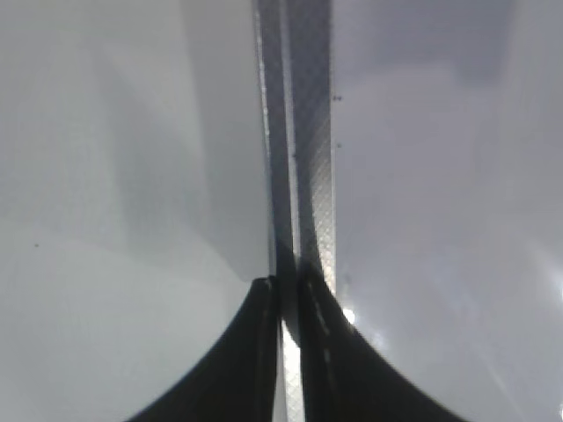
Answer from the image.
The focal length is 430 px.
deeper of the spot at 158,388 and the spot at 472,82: the spot at 158,388
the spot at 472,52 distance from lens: 132 mm
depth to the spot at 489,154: 146 mm
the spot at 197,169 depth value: 142 mm
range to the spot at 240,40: 127 mm
